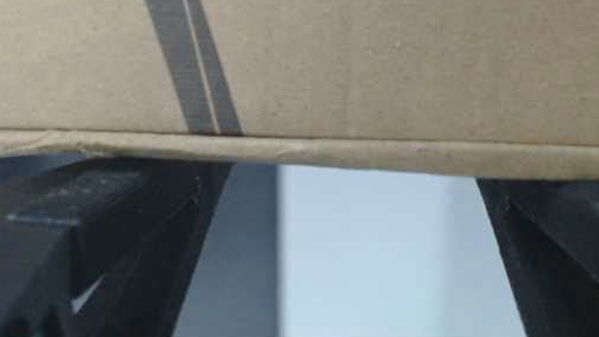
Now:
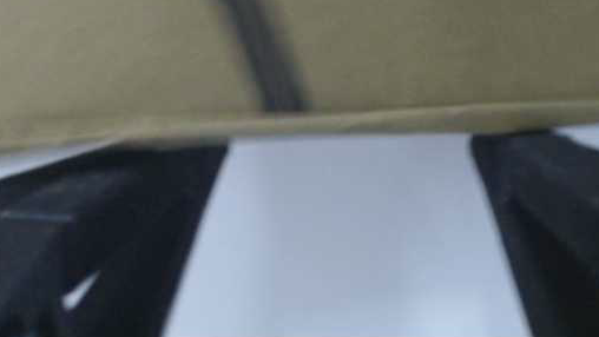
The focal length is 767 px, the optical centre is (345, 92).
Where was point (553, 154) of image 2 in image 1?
on the gripper
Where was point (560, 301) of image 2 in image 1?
on the gripper
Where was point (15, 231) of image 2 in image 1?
on the gripper
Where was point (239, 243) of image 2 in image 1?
hidden
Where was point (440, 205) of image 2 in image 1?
out of view
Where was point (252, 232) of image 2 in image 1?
hidden
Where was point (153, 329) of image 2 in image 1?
on the gripper
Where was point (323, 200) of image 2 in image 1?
out of view
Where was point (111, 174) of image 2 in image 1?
on the gripper
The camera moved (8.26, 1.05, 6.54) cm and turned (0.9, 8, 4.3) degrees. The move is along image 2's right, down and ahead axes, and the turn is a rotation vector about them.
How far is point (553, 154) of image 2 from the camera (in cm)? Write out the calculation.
Same point in image 1: it moves with the camera, so can't triangulate
Depth ~ 11.5 cm
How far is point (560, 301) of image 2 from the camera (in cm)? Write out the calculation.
Same point in image 1: it moves with the camera, so can't triangulate
Depth ~ 11.9 cm
